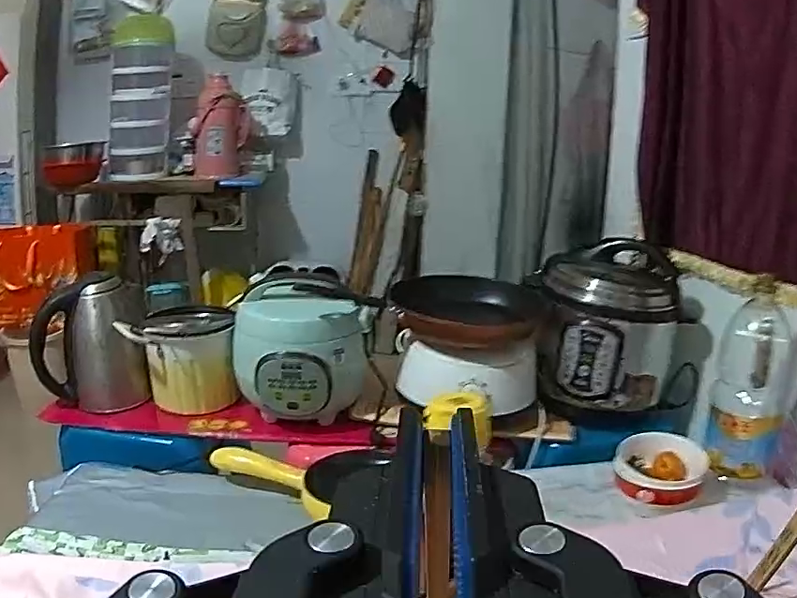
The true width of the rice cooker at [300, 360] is 20.4 centimetres.
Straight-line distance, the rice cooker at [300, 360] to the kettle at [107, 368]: 34.5 centimetres.
